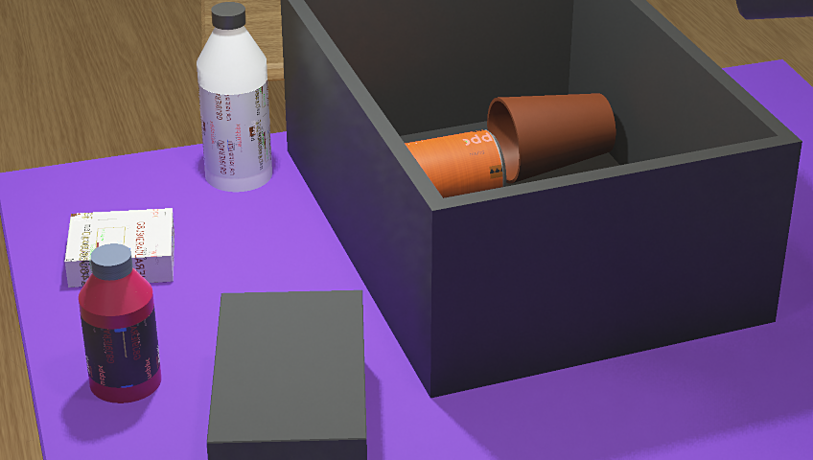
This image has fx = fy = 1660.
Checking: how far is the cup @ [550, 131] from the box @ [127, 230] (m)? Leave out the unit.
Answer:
0.39
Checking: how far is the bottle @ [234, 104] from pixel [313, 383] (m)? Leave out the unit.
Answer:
0.38
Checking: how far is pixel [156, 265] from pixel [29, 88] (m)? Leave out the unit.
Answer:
2.12
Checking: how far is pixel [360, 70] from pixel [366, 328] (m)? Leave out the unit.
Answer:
0.31
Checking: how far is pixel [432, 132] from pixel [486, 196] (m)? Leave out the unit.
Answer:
0.42
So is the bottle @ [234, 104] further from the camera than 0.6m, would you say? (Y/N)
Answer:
Y.
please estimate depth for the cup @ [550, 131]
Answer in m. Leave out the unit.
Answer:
1.49
